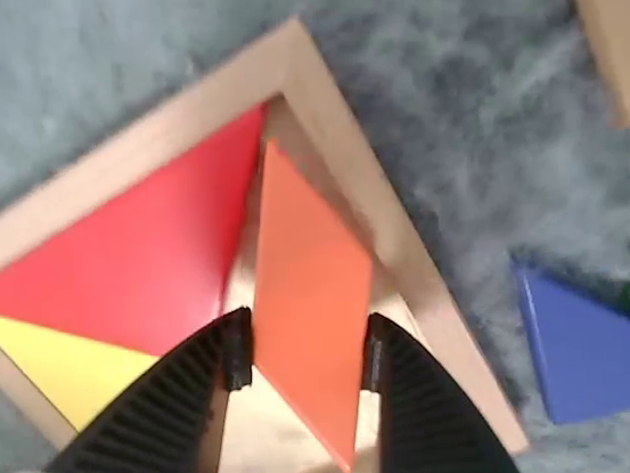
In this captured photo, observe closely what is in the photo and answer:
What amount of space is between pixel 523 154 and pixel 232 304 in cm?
8.3

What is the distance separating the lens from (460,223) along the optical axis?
12.7cm

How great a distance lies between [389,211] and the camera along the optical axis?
0.12 m

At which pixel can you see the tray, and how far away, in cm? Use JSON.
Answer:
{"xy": [138, 156], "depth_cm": 12.2}

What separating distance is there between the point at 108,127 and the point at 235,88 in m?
0.04

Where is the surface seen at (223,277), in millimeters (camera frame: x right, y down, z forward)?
(-24, 11, 133)

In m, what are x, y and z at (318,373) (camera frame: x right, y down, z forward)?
(0.001, 0.033, 0.123)

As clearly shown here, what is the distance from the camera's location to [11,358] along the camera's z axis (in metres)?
0.15

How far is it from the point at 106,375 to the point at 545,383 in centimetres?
12.2

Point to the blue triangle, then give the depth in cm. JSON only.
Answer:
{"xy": [587, 337], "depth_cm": 12.8}

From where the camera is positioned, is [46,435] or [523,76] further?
[46,435]

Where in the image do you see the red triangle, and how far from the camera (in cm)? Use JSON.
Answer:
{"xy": [127, 247], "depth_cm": 13.2}

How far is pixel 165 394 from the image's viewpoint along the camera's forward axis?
0.306 feet

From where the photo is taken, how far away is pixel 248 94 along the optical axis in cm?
11.4

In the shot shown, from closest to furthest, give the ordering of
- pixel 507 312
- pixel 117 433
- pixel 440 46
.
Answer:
pixel 117 433
pixel 440 46
pixel 507 312

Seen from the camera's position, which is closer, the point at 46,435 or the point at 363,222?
the point at 363,222

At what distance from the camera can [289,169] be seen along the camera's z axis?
118 mm

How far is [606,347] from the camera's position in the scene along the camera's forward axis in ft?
0.42

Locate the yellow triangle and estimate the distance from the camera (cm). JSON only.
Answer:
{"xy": [58, 372], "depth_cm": 15.0}

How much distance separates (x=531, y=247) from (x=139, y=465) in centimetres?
10.0

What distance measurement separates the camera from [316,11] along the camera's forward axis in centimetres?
11.1
